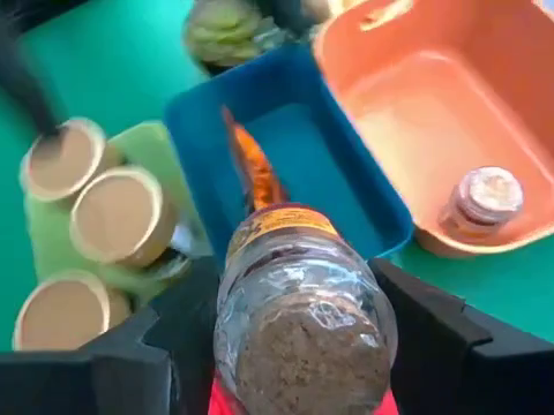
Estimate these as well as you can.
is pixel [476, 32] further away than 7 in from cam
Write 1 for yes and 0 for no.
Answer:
1
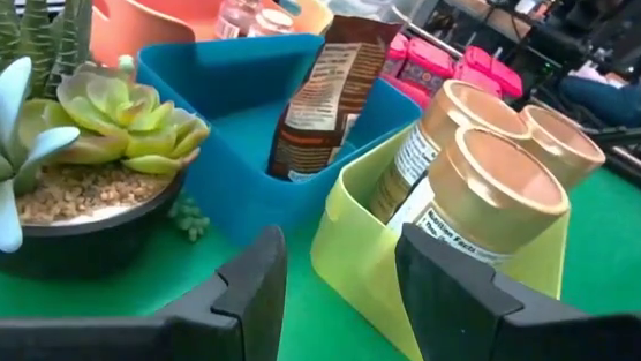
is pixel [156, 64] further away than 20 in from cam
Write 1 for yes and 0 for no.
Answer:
0
